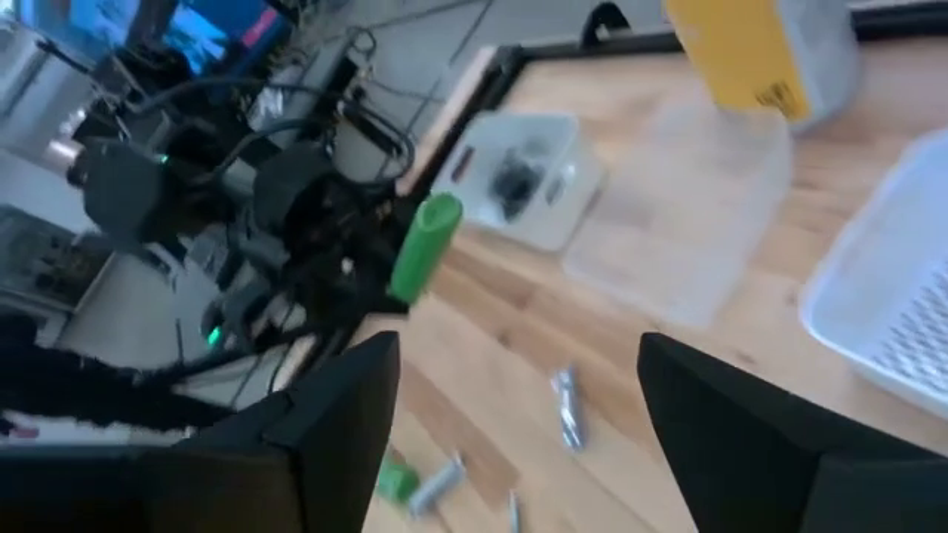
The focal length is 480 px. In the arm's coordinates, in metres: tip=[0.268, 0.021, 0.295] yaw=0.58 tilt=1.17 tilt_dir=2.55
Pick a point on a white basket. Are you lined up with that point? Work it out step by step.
White basket: at (874, 308)
Spot straight below the gripper: (830, 528)
Offset right in the picture ≈ 0.076 m
Offset up in the picture ≈ 0.114 m
Picture right, in the arm's axes = (cos(yaw), sin(yaw)) = (cos(0.58), sin(0.58)) = (0.836, 0.548)
Picture up, in the arm's axes = (-sin(yaw), cos(yaw)) = (-0.548, 0.836)
Move = offset right · picture right + offset up · picture up = 0.076 · (0.836, 0.548) + 0.114 · (-0.548, 0.836) = (0.001, 0.137) m
Target = tip + move = (0.268, 0.021) + (0.001, 0.137) = (0.269, 0.158) m
Length of the move = √(0.001² + 0.137²) = 0.137 m
Lined up (within 0.02 m)? 0.137 ≥ 0.02, so no
